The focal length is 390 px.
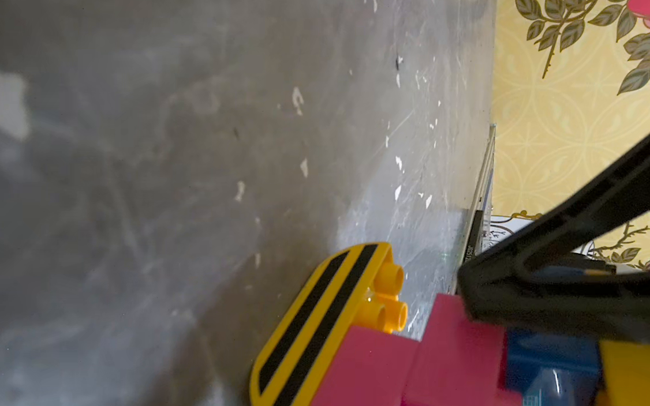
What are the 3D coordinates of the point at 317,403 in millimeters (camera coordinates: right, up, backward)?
(-1, -42, -84)

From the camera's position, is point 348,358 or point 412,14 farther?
point 412,14

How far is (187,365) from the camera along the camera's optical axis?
77mm

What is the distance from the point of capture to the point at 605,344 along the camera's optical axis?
0.263ft

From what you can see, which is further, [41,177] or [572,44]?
[572,44]

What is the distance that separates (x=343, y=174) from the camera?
0.134 meters

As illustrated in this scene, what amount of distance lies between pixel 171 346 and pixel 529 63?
2.129 feet

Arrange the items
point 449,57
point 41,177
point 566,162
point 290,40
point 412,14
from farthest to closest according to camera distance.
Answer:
point 566,162, point 449,57, point 412,14, point 290,40, point 41,177

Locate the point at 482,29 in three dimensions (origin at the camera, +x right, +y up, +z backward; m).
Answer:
(0.169, 0.170, -0.406)

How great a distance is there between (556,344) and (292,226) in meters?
0.073

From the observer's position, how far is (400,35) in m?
0.174

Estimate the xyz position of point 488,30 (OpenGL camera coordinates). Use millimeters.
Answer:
(197, 191, -458)

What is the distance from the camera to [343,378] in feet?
0.286

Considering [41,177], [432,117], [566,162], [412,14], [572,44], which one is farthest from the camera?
[566,162]

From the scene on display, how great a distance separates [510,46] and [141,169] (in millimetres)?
634

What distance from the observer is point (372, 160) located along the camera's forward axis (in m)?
0.155

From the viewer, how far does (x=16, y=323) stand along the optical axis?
2.08 inches

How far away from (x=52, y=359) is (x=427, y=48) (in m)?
0.209

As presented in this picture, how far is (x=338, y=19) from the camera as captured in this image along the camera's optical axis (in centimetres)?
12.2

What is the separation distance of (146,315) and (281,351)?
39 millimetres

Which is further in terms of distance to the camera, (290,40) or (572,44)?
(572,44)

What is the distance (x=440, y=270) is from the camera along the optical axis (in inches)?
12.21
